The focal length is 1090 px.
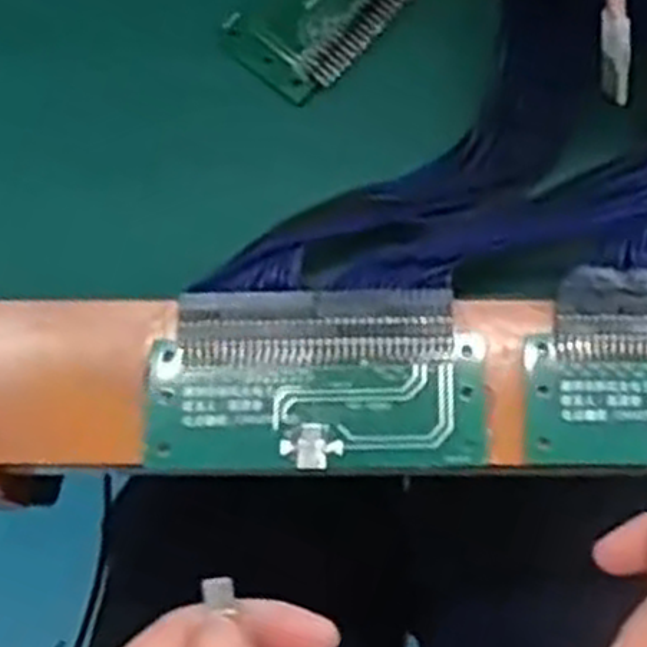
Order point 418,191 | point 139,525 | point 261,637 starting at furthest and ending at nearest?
point 139,525 > point 418,191 > point 261,637

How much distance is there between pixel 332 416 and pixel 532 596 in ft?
0.606

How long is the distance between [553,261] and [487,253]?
0.78 inches

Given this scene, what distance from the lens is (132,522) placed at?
51.0 centimetres

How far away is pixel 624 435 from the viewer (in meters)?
0.310

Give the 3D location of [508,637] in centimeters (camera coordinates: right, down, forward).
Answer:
(7.9, 13.4, 45.6)

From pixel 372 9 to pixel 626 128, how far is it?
0.093 metres

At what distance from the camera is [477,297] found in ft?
1.053

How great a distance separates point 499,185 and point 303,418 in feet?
0.309

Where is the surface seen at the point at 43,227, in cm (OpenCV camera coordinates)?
(-11.3, -3.9, 45.6)

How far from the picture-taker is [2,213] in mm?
439

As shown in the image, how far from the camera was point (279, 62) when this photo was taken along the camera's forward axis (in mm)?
358

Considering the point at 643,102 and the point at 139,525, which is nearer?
the point at 643,102

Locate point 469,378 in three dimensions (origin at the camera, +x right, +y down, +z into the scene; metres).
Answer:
(0.043, 0.016, 0.316)

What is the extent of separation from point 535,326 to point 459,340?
0.90 inches

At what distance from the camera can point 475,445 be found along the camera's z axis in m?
0.314

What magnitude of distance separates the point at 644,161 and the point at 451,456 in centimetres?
10.5

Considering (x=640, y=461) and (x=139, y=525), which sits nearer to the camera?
(x=640, y=461)

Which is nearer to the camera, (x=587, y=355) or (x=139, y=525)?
(x=587, y=355)

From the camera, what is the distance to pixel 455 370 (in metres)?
0.317

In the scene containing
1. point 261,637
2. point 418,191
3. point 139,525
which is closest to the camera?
point 261,637

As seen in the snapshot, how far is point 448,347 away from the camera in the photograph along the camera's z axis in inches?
12.56

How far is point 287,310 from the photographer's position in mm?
324
